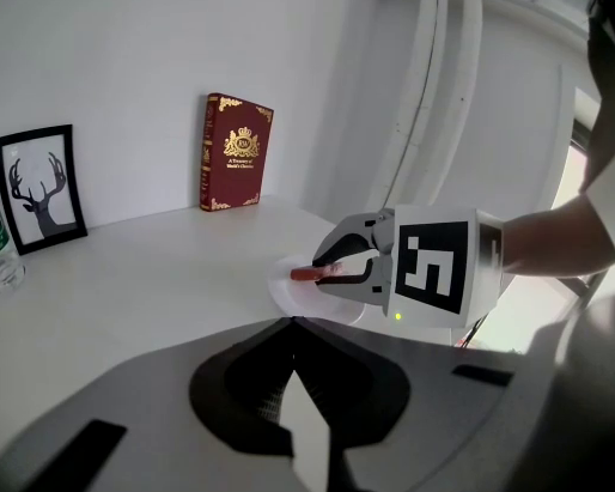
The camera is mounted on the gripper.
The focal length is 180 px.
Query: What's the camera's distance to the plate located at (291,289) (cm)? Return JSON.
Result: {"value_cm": 26.4}
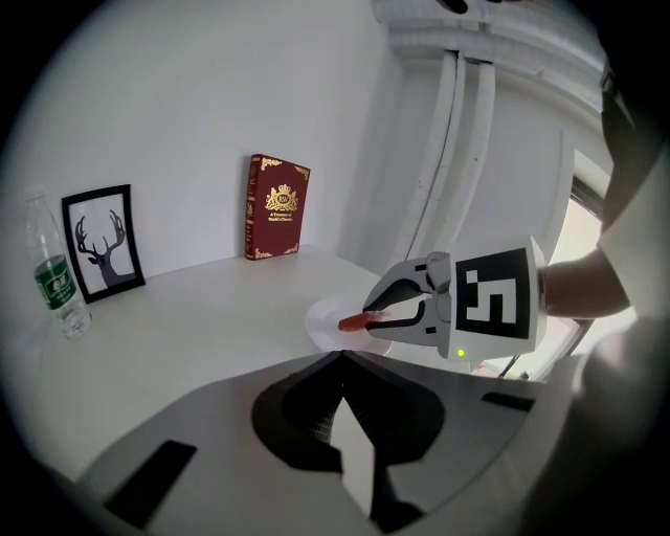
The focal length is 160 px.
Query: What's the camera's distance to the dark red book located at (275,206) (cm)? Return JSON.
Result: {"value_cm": 39.2}
